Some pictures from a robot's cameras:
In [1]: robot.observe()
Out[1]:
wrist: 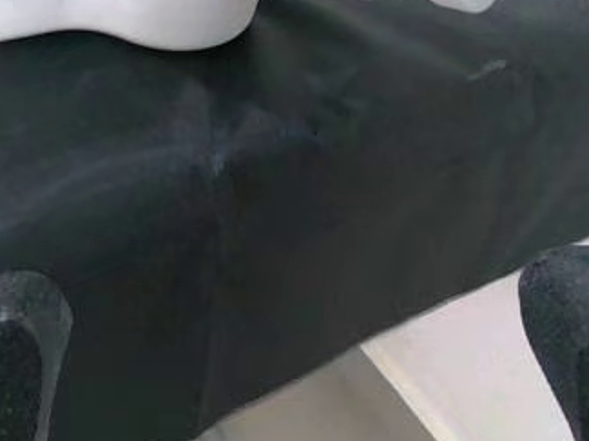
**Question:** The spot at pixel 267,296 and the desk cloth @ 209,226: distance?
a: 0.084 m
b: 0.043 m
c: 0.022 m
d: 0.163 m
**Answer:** b

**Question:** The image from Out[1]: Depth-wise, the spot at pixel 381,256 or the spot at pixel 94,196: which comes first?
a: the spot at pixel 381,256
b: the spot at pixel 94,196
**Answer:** b

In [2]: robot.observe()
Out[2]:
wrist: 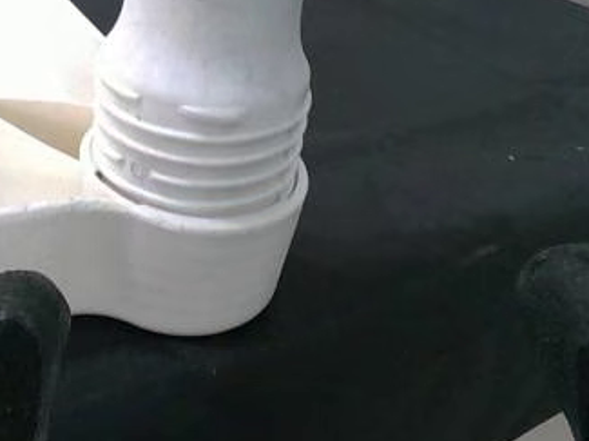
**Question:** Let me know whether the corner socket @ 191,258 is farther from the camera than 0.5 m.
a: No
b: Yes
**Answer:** a

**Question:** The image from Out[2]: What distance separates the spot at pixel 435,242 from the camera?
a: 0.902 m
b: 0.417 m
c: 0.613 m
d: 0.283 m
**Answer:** d

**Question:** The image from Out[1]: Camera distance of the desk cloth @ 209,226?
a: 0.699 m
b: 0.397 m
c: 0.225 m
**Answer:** c

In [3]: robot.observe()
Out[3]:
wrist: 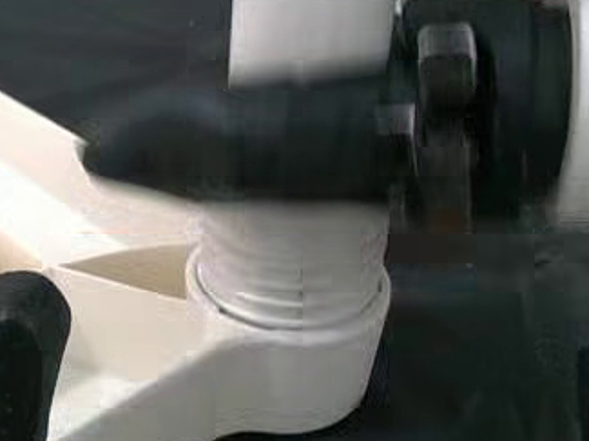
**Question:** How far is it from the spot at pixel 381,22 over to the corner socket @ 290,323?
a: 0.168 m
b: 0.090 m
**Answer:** b

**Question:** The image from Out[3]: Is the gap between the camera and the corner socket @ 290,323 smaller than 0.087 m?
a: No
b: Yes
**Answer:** a

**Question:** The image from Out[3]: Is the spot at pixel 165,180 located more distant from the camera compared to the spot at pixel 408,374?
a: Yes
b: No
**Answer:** b

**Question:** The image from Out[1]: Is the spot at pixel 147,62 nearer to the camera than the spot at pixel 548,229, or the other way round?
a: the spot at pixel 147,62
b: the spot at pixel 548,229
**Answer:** a

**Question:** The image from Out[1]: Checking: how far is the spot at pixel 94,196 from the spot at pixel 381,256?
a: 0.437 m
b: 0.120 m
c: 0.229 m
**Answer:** b

